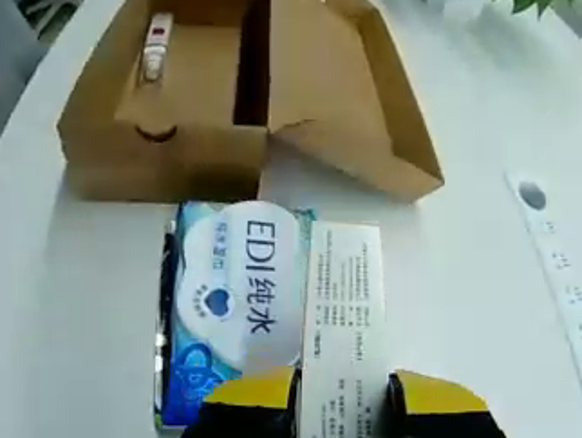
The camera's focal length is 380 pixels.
Pick the farther one: the blue soft pack at pixel (230,299) or the white power strip at pixel (564,272). Tell me briefly.

Looks like the white power strip.

please estimate depth for the box at pixel (187,91)
No need to be exact. Tell me briefly.

Approximately 38 centimeters.

Can you tell how far the slim white printed carton at pixel (344,308) is from the camera? No need to be exact. Tell me briefly.

About 12 centimeters from the camera.

From where this photo was taken, how far away is the surface at (443,8)? No need to be exact. Tell me briefly.

Estimated at 60 centimeters.

